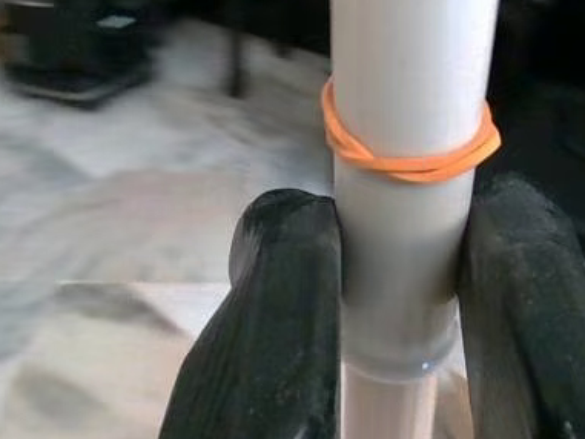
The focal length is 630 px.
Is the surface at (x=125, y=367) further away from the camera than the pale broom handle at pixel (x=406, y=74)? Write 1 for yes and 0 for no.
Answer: 1
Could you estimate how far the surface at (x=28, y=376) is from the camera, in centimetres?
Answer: 93.8cm
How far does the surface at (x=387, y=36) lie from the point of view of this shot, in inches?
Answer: 2.7in
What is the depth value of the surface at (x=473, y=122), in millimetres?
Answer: 78mm
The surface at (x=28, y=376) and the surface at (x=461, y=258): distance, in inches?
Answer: 37.6in
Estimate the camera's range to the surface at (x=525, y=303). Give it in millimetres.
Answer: 67mm
